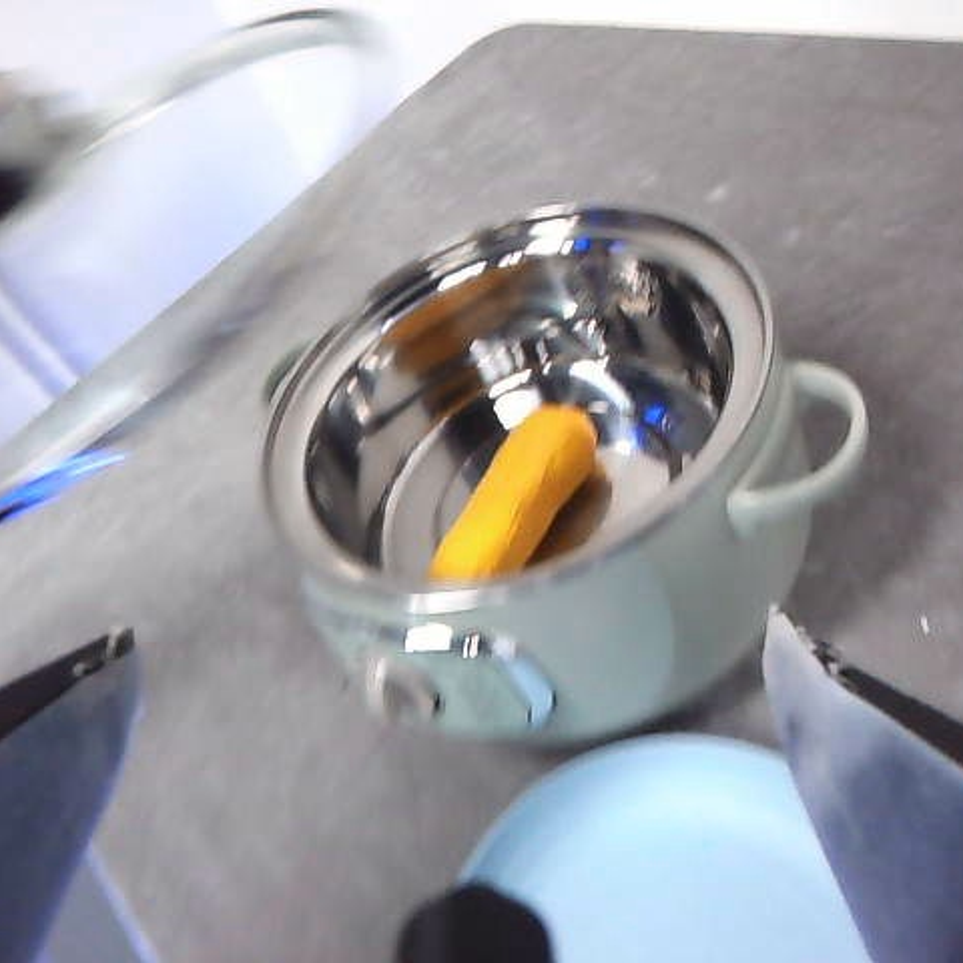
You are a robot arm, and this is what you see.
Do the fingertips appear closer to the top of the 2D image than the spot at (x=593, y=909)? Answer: yes
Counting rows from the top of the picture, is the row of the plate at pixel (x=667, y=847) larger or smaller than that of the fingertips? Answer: larger
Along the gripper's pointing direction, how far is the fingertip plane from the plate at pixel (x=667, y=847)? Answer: approximately 18.1 cm
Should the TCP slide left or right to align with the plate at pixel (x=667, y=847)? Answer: right
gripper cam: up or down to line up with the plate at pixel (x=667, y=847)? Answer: down
